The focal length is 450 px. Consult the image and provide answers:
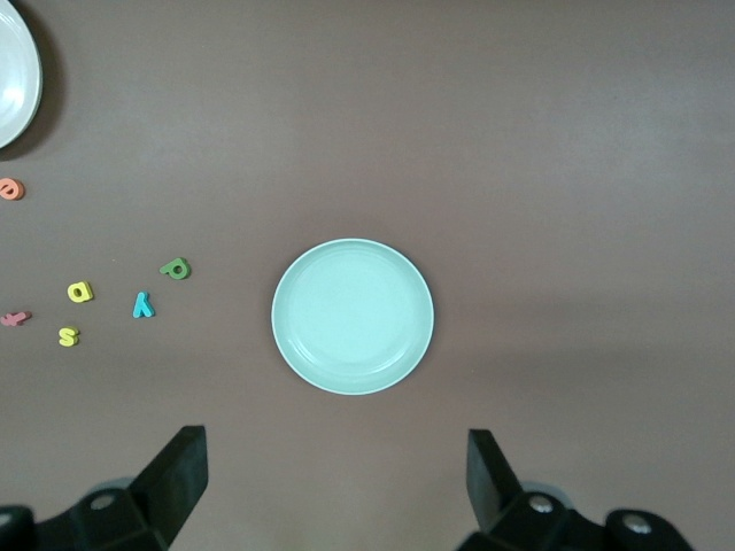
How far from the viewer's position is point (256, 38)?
51.1 cm

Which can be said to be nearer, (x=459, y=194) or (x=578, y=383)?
(x=459, y=194)

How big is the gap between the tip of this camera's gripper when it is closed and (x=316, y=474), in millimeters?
501

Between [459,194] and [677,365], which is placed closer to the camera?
[459,194]

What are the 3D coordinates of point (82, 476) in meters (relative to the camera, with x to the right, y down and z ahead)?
(-0.404, 0.280, 0.616)

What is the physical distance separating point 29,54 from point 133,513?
1.967 ft

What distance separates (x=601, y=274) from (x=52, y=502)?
2.663 feet

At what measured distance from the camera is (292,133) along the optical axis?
0.53 meters

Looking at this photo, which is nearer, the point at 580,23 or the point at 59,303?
the point at 580,23

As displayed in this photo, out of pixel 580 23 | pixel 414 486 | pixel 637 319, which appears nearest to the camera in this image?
pixel 580 23

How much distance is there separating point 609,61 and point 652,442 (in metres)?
0.50

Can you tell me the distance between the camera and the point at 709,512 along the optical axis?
2.021ft

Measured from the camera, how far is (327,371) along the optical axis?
0.58 meters

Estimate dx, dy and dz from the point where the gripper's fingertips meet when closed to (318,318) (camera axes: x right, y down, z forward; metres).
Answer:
(-0.055, -0.007, 0.404)

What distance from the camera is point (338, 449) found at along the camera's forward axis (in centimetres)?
60.5

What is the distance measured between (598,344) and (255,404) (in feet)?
1.51

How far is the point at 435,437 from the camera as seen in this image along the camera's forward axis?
600 millimetres

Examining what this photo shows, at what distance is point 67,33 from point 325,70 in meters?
0.30

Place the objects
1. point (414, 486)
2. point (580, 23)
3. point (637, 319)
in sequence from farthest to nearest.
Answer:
point (414, 486), point (637, 319), point (580, 23)

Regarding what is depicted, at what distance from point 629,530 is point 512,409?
0.53m

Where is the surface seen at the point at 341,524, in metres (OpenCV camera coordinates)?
(-0.041, 0.350, 0.627)

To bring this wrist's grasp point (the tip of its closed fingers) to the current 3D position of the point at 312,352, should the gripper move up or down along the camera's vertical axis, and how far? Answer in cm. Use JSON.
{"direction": "down", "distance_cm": 3.8}

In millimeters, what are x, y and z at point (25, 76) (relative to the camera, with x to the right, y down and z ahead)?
(-396, -231, 506)

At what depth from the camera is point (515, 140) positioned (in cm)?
53.1

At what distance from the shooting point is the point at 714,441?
1.962ft

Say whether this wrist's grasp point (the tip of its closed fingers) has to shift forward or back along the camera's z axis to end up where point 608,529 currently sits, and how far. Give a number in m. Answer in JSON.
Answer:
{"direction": "back", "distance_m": 0.067}

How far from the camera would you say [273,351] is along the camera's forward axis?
0.58 metres
